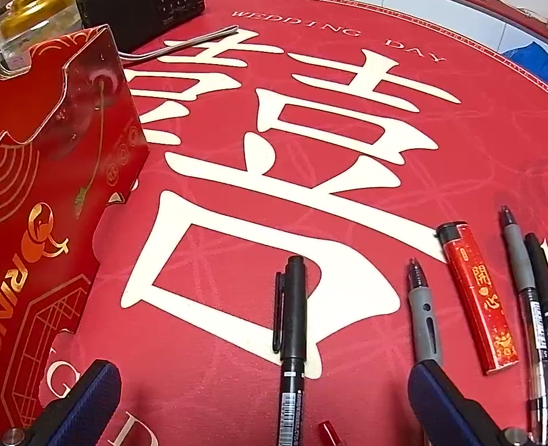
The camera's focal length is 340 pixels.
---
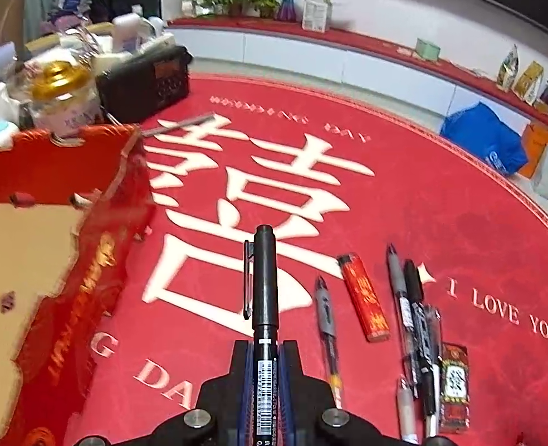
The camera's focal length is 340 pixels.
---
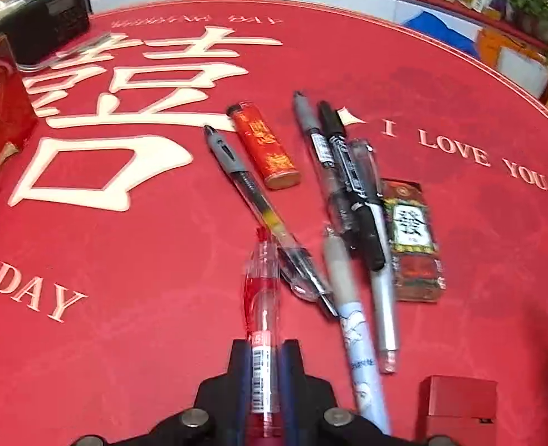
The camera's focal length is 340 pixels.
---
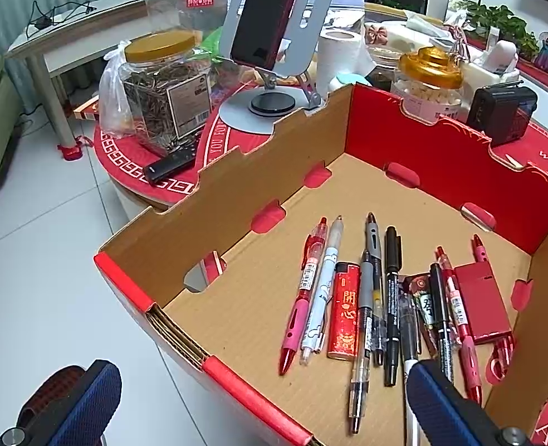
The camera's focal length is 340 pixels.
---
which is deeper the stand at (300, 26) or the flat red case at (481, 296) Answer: the stand
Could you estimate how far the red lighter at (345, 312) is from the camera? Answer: 23.2 cm
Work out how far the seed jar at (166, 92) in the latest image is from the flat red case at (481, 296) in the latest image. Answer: 45.1 cm
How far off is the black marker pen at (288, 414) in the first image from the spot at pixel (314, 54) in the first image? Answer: 28.9 cm
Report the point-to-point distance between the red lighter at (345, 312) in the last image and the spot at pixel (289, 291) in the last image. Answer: 4.8 cm
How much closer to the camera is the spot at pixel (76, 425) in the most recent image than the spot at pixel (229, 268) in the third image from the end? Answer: 20.8 cm
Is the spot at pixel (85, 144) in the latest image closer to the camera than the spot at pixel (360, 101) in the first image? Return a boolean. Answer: false
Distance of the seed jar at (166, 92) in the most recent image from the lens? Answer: 44.7 cm
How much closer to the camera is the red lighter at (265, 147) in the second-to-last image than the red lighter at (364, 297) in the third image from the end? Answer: 6.0 cm
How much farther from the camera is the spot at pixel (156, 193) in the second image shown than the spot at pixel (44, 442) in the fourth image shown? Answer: 28.4 cm
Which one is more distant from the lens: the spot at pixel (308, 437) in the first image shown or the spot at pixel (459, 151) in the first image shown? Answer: the spot at pixel (459, 151) in the first image shown
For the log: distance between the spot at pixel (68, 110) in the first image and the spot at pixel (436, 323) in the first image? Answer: 17.8 cm
